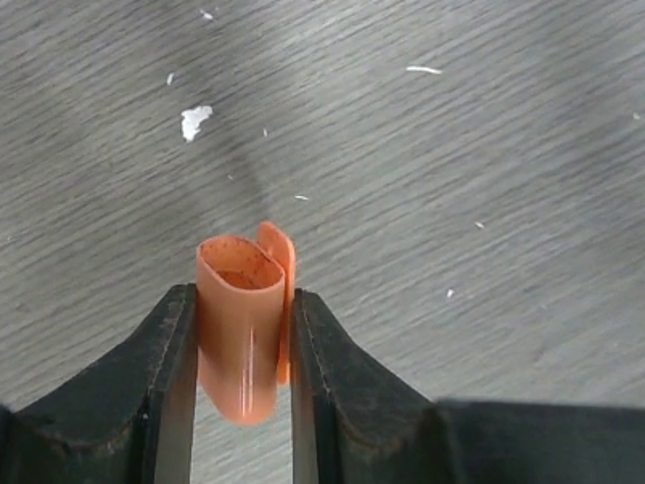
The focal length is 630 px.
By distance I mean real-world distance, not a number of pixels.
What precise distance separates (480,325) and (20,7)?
16.4 cm

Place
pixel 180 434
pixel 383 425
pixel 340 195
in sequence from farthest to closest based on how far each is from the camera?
pixel 340 195
pixel 180 434
pixel 383 425

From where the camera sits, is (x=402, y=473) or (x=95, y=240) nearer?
(x=402, y=473)

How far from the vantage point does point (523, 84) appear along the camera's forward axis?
18.7cm

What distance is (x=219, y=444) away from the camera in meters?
0.203

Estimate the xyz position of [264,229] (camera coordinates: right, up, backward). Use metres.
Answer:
(-0.013, 0.003, -0.140)

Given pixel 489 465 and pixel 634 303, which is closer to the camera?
pixel 489 465

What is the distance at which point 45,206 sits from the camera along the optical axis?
16.3 cm

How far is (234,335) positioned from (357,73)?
82 millimetres

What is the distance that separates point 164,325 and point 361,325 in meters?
0.095

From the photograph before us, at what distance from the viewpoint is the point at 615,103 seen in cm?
19.7

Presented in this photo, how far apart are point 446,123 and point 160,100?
0.081 m

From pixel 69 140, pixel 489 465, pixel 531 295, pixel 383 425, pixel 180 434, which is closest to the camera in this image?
pixel 489 465

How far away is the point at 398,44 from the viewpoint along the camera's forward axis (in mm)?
173

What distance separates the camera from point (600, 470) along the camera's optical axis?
3.5cm

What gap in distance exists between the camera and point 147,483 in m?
0.072

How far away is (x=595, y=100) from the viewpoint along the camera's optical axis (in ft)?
0.638

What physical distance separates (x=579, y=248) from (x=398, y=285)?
61mm

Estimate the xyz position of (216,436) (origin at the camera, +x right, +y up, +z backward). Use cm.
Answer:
(-3.4, -6.3, -20.1)

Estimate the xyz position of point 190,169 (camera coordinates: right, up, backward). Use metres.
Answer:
(-0.036, 0.020, -0.170)

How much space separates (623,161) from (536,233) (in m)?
0.034

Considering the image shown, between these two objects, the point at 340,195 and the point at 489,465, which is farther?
the point at 340,195

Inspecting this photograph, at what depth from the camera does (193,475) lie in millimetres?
204
